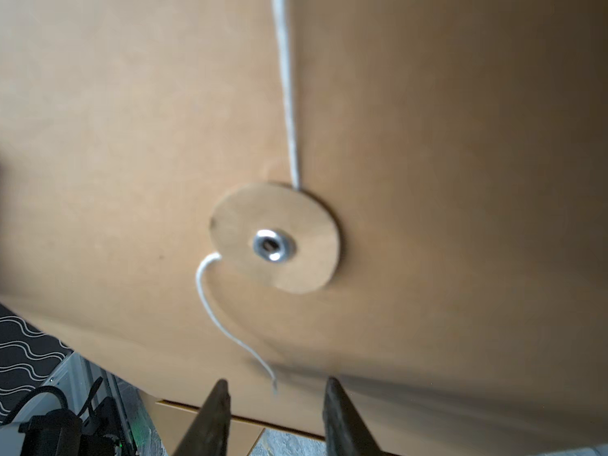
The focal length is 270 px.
Operator: Vertically, in the gripper's view, how far is the round paper button @ (275, 241) from the jaws' center line in centimeters?
Robot: 6.2 up
Operator: The round paper button @ (275, 241), left or right of the fingertips, and how much in centimeters?
Robot: 0.1 to the left
